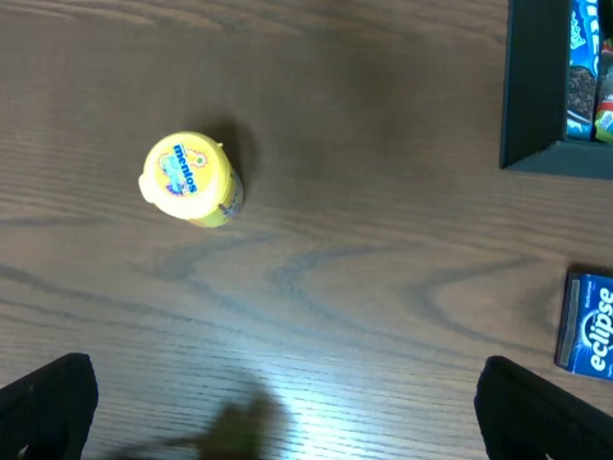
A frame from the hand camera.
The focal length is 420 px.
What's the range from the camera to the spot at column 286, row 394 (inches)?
13.2 in
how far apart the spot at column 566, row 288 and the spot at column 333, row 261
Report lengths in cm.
18.9 cm
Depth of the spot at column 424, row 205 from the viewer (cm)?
35.3 cm
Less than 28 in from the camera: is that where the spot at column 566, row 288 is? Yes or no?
Yes
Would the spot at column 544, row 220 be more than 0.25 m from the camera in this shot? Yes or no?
Yes
